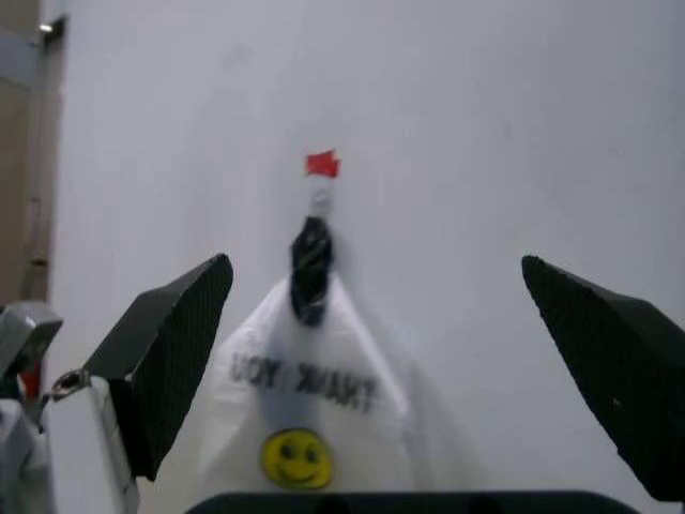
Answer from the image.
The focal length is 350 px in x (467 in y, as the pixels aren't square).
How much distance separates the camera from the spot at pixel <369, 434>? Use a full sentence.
From the viewpoint of this photo, the spot at pixel <369, 434> is 409 mm away.
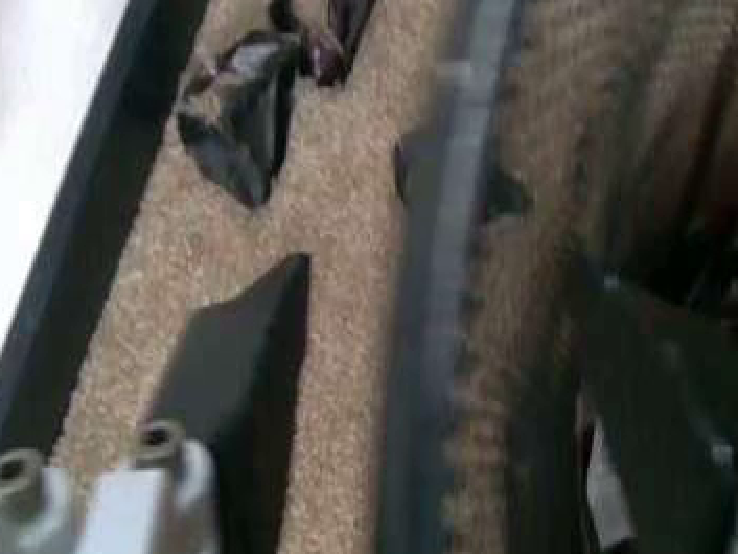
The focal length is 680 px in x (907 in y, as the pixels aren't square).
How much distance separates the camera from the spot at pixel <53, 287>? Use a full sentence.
From the viewpoint of this photo, the spot at pixel <53, 287> is 294 mm away.
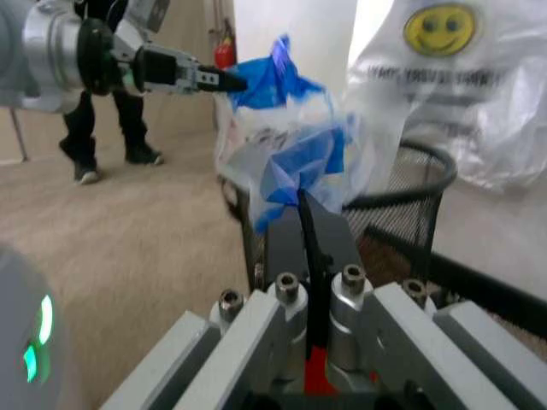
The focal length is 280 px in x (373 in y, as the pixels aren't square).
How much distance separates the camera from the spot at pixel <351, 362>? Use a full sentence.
From the viewpoint of this photo, the spot at pixel <351, 362> is 89 mm away.
